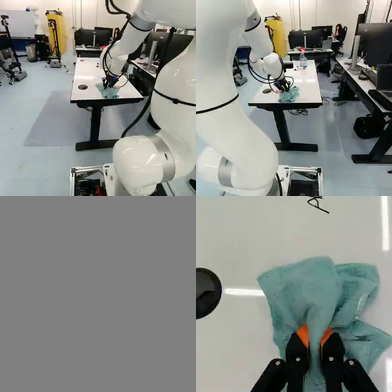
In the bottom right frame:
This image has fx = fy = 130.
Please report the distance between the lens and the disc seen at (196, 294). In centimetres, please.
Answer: Depth: 25.0 cm.
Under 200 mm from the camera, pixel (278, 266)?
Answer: No
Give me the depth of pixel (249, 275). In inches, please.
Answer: 9.6 in from the camera.
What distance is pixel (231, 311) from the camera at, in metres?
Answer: That's 0.233 m.
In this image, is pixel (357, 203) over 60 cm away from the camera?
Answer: No
